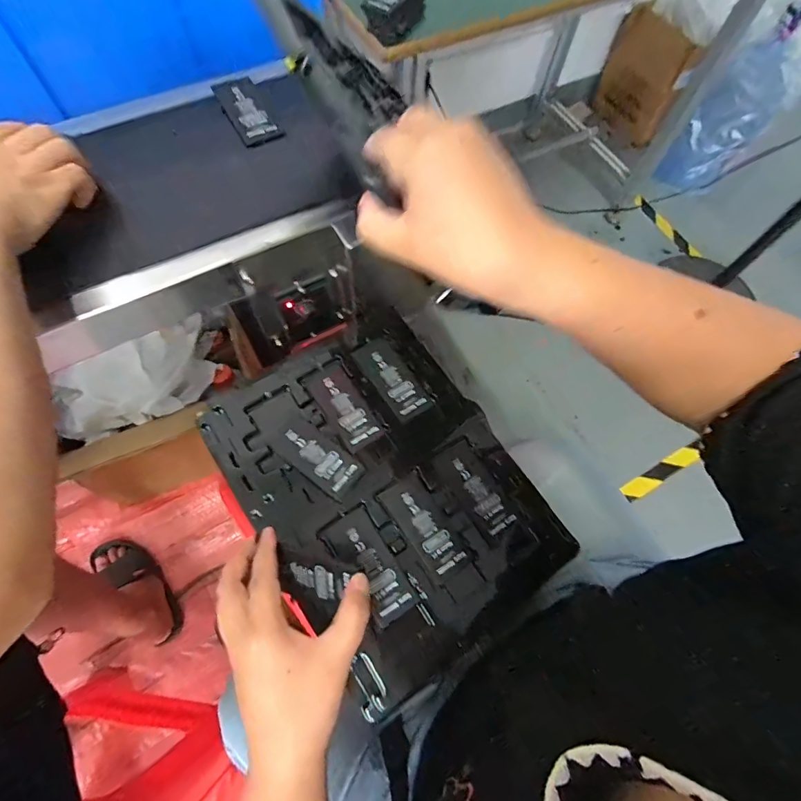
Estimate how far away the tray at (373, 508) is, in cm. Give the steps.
Edges: (278, 365), (468, 650)
True size ≈ 33.6 cm
Apparent size = √((468 - 278)² + (650 - 365)²) = 343 px
Focal length ≈ 430 px
Depth = focal length · true size / apparent size = 430 · 33.6 / 343 = 42.1 cm
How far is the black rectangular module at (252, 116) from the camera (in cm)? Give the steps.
Edges: (227, 81), (266, 143)
True size ≈ 7.8 cm
Apparent size = √((266 - 227)² + (143 - 81)²) = 73 px
Depth = focal length · true size / apparent size = 430 · 7.8 / 73 = 45.9 cm
